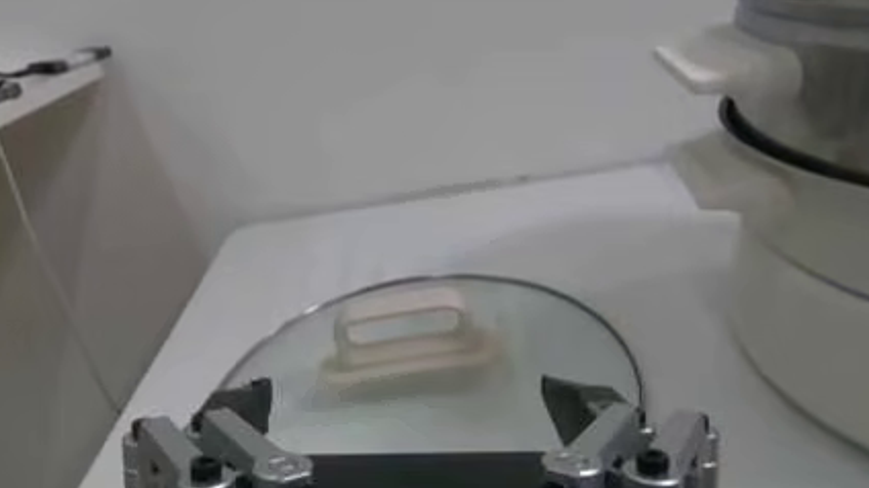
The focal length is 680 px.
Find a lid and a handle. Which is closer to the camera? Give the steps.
Lid: pixel (404, 368), depth ≈ 42.5 cm
Handle: pixel (724, 64), depth ≈ 30.5 cm
Depths: 30.5 < 42.5
Closer: handle
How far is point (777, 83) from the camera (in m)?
0.29
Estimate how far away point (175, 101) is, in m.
0.73
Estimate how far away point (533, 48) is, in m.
0.68
